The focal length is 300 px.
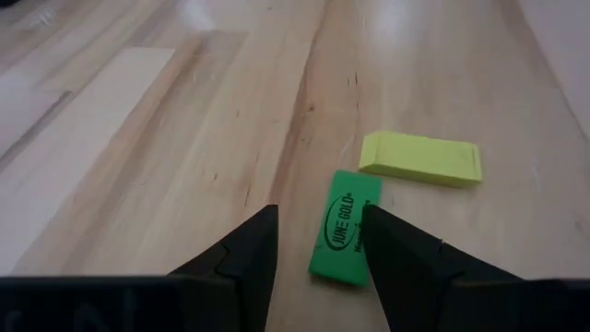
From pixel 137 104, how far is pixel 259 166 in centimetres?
9.0

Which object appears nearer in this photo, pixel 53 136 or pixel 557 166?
pixel 557 166

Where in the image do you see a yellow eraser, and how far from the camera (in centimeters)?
(421,158), 13.1 centimeters

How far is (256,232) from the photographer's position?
8.0 centimetres

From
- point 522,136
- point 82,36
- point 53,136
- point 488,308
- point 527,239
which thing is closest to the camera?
point 488,308

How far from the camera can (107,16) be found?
24.3cm

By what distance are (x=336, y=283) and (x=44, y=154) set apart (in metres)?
0.162

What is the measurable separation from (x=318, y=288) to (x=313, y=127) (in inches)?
3.13

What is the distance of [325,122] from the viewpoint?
0.513ft

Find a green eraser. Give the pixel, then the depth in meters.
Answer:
(346, 226), 0.115 meters

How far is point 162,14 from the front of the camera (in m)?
0.238

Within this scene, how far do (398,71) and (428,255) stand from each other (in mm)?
138

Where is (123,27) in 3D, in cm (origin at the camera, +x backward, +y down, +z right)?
(-23.0, -11.0, -13.5)

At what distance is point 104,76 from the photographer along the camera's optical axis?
0.194 metres

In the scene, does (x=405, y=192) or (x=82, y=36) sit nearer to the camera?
(x=405, y=192)

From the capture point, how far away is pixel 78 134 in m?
0.163

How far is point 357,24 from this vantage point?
0.687ft

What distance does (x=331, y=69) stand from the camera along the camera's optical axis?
18.1cm

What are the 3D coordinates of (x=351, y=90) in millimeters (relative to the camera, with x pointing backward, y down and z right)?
(-169, -44, 31)
